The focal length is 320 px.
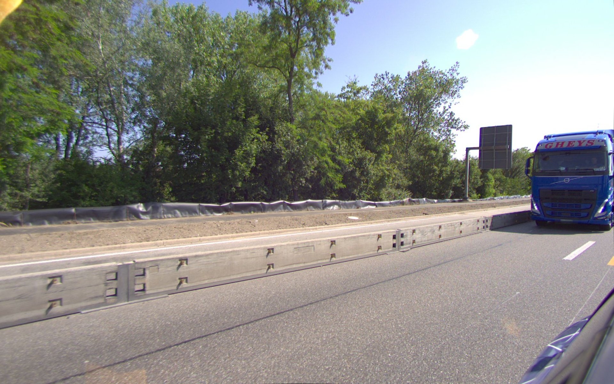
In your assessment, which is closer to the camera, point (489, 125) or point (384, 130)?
point (384, 130)

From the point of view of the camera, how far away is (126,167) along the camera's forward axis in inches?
699

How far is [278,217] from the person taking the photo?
12815 millimetres

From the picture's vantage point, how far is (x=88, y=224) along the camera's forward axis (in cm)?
1064

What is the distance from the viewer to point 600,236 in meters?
10.2

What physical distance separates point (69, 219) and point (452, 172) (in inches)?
1319

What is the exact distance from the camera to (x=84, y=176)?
1319cm

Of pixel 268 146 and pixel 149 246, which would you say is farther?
pixel 268 146

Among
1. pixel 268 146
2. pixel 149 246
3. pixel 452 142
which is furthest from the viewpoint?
pixel 452 142

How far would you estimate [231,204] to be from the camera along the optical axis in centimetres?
1549

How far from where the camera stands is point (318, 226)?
12266mm

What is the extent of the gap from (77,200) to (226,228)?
23.0ft

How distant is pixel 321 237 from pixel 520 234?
22.4ft

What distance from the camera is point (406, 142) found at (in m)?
37.7

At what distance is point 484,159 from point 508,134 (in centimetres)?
320

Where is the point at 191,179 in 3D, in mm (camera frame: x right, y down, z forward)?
(-6745, -549, 19128)

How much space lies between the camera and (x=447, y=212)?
20.0 m

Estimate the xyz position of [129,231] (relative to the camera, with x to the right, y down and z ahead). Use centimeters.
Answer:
(-496, 118, 911)

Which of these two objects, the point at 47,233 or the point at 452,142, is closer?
the point at 47,233

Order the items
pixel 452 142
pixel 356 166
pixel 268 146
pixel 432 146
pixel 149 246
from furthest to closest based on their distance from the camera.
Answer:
1. pixel 452 142
2. pixel 432 146
3. pixel 356 166
4. pixel 268 146
5. pixel 149 246

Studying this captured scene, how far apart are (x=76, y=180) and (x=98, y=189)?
89 cm

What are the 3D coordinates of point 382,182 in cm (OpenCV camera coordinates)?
(652, -44, 2606)

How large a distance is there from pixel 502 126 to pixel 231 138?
96.2 feet
